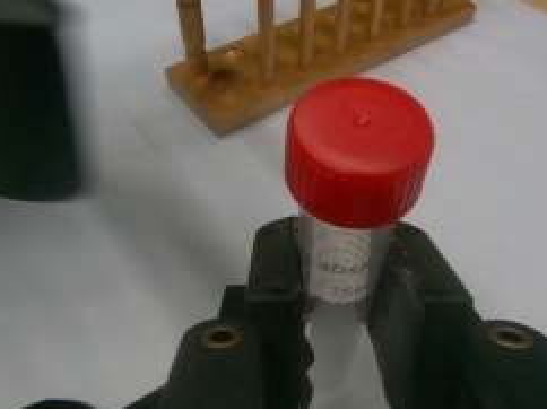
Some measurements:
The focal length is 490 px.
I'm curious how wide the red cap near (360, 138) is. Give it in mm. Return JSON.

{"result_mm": 18}

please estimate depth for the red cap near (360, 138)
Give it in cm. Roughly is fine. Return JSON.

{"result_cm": 6}

